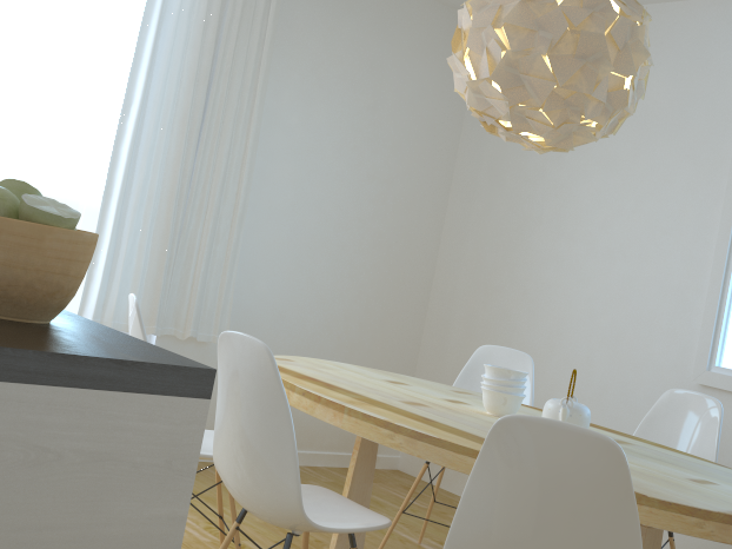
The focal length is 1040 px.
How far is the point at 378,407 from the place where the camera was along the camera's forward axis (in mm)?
3079

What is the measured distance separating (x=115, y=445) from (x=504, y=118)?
6.93ft

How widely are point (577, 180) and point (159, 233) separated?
215cm

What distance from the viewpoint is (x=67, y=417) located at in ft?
4.13

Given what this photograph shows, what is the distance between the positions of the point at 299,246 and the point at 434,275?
0.98 meters

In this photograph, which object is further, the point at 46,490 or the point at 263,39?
the point at 263,39

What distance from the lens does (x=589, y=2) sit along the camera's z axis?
3016 mm

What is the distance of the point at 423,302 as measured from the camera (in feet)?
20.1

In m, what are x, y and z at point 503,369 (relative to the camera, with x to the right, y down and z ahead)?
(0.44, 0.31, 3.38)

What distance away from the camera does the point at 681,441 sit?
3900mm

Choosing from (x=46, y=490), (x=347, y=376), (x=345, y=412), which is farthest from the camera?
(x=347, y=376)

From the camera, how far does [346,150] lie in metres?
5.67

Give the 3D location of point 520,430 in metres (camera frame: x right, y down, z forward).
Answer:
(0.30, 0.30, 2.04)

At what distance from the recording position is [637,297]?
16.4 ft

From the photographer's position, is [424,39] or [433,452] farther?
[424,39]

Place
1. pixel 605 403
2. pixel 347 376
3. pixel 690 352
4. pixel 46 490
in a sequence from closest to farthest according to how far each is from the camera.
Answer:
1. pixel 46 490
2. pixel 347 376
3. pixel 690 352
4. pixel 605 403

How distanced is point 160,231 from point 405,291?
1.66m

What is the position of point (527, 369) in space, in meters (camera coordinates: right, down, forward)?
(0.69, 0.40, 4.44)

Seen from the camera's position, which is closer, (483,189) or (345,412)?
(345,412)

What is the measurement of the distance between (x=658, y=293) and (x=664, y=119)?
0.86 meters

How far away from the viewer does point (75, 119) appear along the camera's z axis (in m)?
4.83

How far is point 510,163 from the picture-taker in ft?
19.0

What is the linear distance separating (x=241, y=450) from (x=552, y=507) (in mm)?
912
